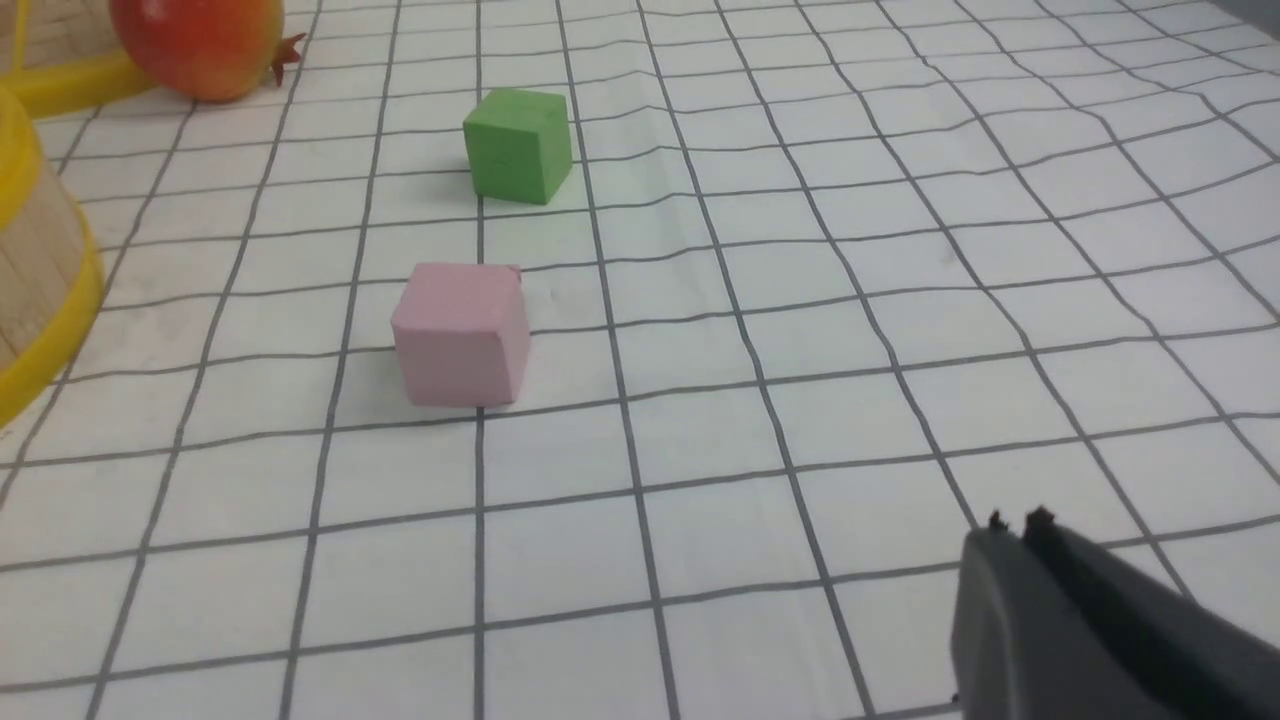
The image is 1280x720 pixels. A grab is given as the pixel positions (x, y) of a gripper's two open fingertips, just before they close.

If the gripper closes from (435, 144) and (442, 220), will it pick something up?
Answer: No

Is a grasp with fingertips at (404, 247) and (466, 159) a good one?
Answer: No

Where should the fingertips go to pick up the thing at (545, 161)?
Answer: [[424, 188], [582, 131]]

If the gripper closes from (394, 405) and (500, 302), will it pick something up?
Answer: Yes

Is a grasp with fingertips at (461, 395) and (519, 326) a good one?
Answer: No

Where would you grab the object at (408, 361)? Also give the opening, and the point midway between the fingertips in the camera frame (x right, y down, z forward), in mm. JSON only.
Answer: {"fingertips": [[387, 352], [555, 357]], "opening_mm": 59, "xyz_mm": [-65, -8, 314]}

